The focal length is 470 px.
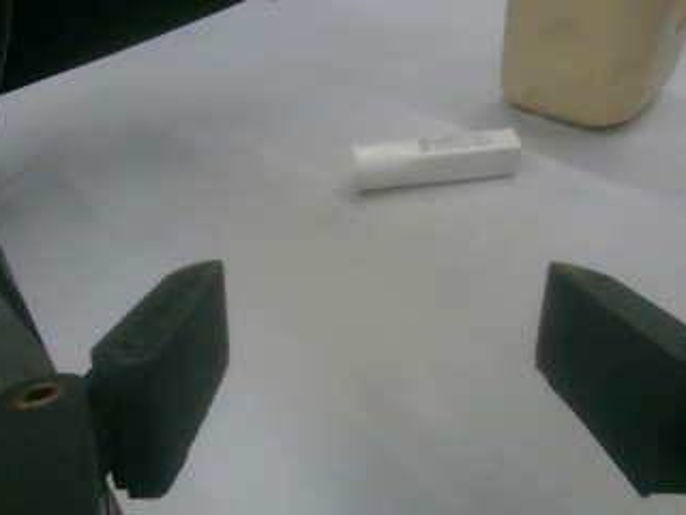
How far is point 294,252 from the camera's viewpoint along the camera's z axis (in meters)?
0.238

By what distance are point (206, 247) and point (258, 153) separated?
87 mm

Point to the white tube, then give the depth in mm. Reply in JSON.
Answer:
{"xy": [438, 157], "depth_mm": 245}

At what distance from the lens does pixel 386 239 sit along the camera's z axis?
0.236 m

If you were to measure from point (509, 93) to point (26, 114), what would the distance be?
0.385m

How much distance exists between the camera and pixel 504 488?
0.492ft

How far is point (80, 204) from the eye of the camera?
0.290 m

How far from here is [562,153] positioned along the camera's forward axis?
265 mm

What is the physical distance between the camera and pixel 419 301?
206mm

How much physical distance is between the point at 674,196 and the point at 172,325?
251mm

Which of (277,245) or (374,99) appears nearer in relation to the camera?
(277,245)

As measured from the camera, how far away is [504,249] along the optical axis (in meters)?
0.221

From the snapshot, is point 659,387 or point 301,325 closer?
point 659,387

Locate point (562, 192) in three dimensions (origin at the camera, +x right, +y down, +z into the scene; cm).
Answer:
(11.5, -3.4, 24.4)

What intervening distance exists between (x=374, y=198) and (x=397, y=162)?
24 mm

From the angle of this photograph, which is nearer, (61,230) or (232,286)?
(232,286)

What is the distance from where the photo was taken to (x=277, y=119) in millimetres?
334

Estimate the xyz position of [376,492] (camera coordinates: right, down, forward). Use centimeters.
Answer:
(1.1, 7.8, 15.4)
